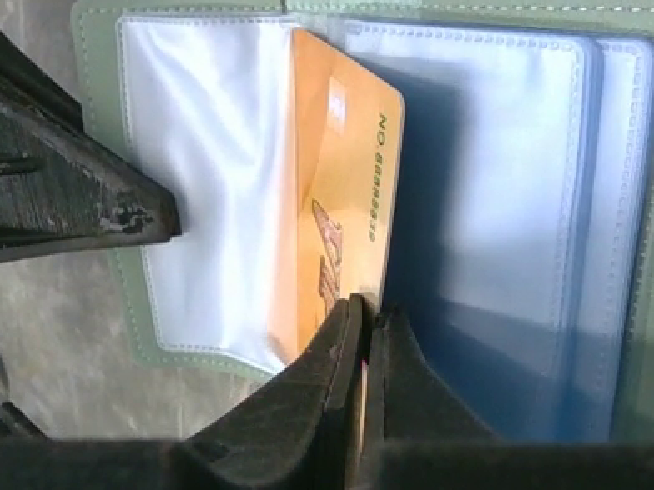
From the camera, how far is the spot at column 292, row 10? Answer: Approximately 160 mm
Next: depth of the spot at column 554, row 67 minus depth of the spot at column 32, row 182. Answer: Approximately -84 mm
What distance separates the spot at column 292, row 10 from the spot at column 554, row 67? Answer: Approximately 71 mm
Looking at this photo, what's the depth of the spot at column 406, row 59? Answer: Approximately 132 mm
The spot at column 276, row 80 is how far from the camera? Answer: Approximately 166 mm
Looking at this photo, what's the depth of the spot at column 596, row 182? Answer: Approximately 108 mm
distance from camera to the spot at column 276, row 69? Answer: Approximately 165 mm
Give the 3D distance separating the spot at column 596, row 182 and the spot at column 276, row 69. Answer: Approximately 83 mm
